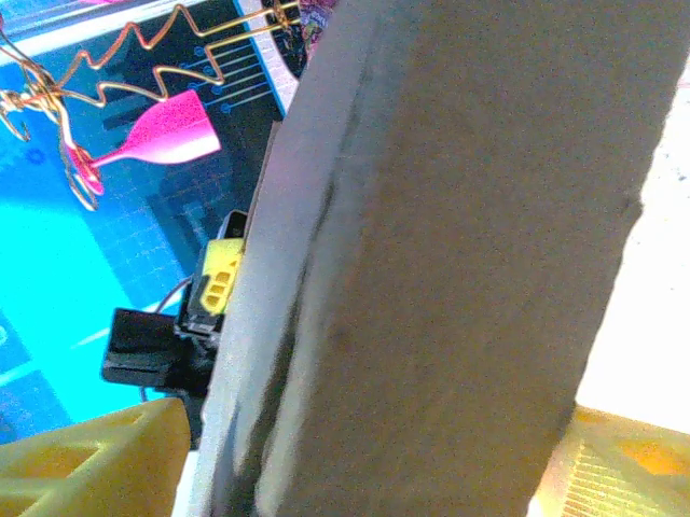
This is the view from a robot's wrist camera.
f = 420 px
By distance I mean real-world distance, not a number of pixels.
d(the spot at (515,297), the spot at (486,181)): 19 millimeters
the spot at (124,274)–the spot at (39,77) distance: 421 millimeters
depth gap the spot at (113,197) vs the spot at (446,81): 701 millimeters
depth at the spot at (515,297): 67 millimeters
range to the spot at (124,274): 778 millimeters
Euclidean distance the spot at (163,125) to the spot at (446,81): 554 millimeters
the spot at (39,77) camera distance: 428 millimeters
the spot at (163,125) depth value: 532 millimeters
